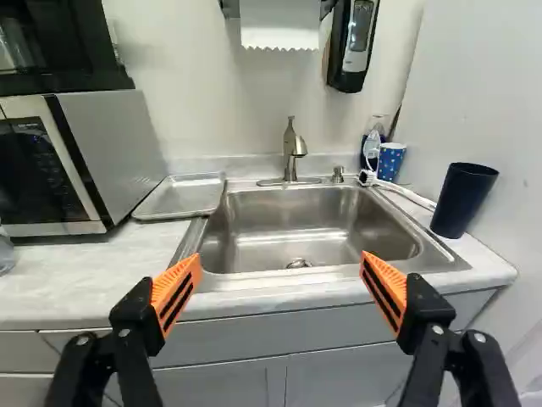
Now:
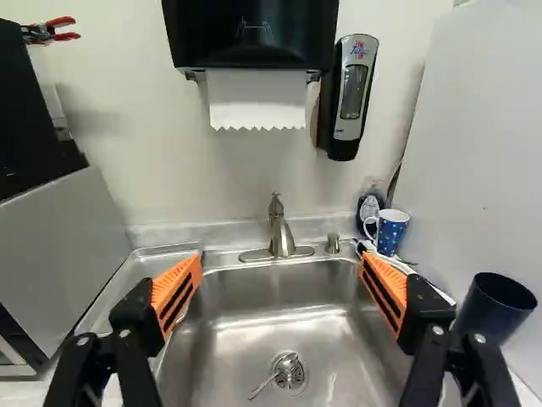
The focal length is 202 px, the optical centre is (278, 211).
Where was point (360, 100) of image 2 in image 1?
[366, 32]
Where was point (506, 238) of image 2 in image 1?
[479, 136]
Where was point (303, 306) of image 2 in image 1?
[311, 228]
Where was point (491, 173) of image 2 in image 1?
[471, 85]
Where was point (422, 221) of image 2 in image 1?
[416, 148]
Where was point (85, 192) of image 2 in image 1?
[135, 110]
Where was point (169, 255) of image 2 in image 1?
[197, 181]
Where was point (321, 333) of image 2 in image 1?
[325, 247]
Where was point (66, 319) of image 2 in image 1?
[126, 202]
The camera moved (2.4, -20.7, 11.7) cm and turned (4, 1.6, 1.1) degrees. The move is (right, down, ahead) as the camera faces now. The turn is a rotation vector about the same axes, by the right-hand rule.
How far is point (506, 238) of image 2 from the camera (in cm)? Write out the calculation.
In image 1: (479, 136)
Lens distortion: too large to triangulate
Depth by eye ~ 37.8 cm
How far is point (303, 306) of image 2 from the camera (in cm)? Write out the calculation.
In image 1: (311, 228)
Lens distortion: small
With the camera's turn undone = (311, 228) rotated by (-4, -1.6, -1.1) degrees = (306, 242)
Shift in y = 242 - 306 = -64 px
Pixels from centre = 242 - 211 = 31 px
Depth = (focal length * move down - pixels from centre * move ahead) / shift = (202 * (-20.7) - 31 * 11.7) / (-64) = (-4181.4 - 362.7) / (-64) = -4544.1 / (-64) = 71.0 cm
